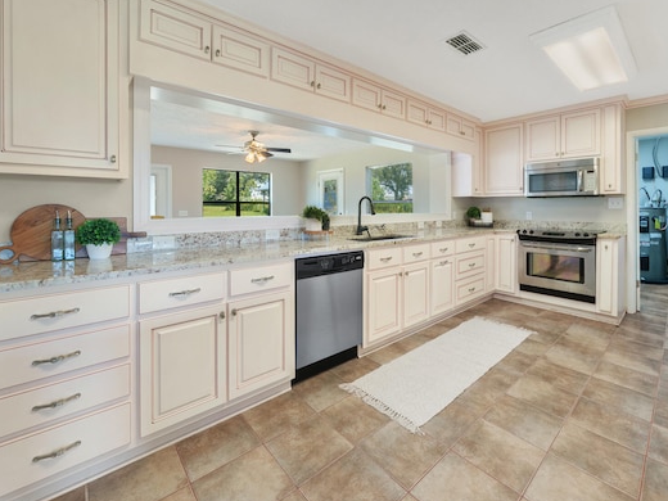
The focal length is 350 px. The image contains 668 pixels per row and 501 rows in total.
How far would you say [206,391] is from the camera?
1855 mm

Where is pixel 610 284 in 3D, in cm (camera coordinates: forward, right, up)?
(331, 281, -34)

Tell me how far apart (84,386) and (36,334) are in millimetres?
277

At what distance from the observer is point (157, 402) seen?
1708 mm

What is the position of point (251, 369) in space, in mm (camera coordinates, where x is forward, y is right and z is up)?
(2029, -463, -681)

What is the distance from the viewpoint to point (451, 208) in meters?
4.57

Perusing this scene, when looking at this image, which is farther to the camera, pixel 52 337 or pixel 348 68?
pixel 348 68

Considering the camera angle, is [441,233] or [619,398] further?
[441,233]

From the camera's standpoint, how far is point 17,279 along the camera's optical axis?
141cm

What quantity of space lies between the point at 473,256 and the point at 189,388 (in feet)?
10.5

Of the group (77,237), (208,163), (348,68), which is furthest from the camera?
(208,163)

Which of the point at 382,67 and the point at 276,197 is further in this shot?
the point at 276,197

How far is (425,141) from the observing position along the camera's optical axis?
3.64 metres

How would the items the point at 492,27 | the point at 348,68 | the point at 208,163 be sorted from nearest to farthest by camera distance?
the point at 492,27 < the point at 348,68 < the point at 208,163

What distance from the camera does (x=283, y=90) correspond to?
97.1 inches

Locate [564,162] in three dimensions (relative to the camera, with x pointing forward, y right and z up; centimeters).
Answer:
(376, 261, 99)

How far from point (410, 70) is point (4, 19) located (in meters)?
2.48

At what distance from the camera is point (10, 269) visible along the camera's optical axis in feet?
5.38

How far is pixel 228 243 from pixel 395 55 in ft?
6.20

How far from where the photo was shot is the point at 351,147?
6.84m

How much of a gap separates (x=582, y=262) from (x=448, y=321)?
1.57m

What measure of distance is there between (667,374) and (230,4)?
12.2 feet

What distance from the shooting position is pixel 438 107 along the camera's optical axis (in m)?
3.79
